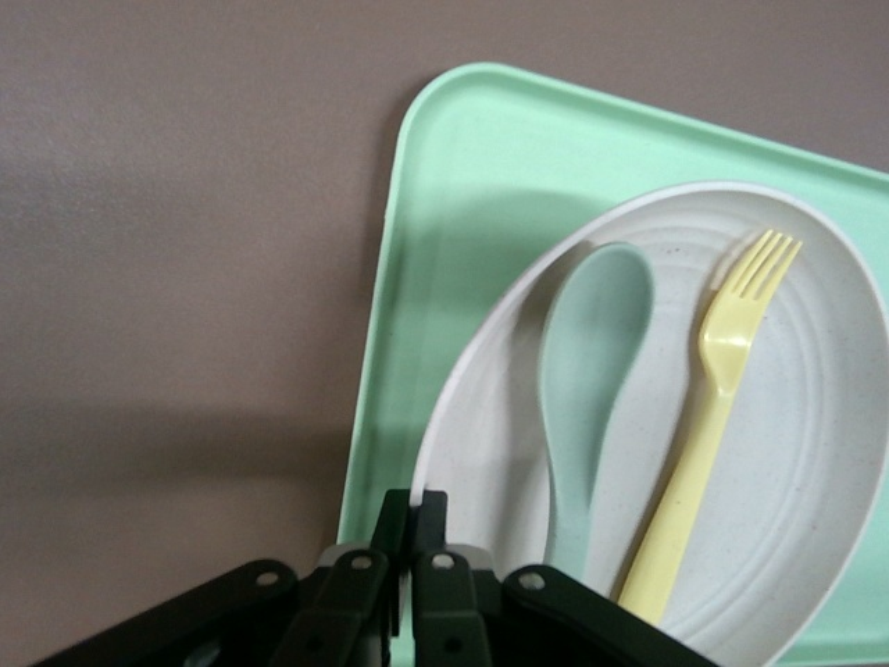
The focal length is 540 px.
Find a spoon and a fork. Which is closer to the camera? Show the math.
Spoon: at (600, 313), depth ≈ 16.3 cm
Fork: at (729, 325), depth ≈ 18.6 cm
Depths: 16.3 < 18.6
Closer: spoon
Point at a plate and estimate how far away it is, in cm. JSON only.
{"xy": [798, 471], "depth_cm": 21.0}
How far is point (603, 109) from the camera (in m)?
0.212
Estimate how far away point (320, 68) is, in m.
0.189
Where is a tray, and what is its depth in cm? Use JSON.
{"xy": [514, 156], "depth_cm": 21.1}
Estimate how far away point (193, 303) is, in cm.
19.5
